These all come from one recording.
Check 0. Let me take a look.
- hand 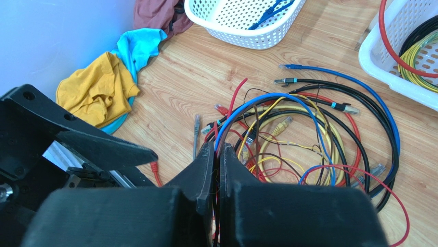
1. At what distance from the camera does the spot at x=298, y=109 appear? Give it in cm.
39.5
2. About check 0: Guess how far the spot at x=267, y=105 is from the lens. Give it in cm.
41.5
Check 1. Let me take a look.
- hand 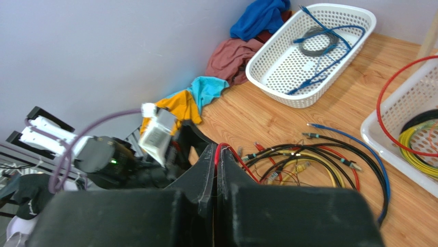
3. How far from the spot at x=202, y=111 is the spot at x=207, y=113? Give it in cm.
2.5
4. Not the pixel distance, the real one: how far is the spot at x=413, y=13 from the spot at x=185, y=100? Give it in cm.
65.9
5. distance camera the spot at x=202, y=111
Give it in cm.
77.6
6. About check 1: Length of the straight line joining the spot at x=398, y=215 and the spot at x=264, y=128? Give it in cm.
34.4
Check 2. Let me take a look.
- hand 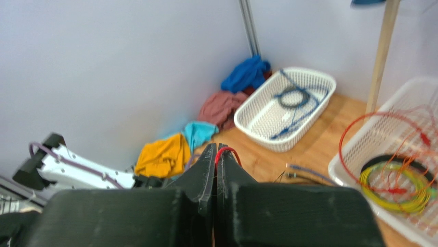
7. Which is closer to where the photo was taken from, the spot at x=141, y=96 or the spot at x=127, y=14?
spot at x=127, y=14
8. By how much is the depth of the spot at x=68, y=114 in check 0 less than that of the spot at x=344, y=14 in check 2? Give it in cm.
43.0
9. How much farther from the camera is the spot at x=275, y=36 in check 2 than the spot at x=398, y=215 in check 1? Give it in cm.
45.9
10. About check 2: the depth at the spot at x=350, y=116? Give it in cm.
73.5
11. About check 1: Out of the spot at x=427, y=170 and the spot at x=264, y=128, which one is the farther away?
spot at x=264, y=128
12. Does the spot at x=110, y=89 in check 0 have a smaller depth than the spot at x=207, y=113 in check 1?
yes
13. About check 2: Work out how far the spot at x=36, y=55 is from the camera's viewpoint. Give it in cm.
58.7
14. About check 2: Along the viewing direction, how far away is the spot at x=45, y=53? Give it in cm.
59.7
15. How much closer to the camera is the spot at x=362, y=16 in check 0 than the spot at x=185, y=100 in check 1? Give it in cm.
32.0
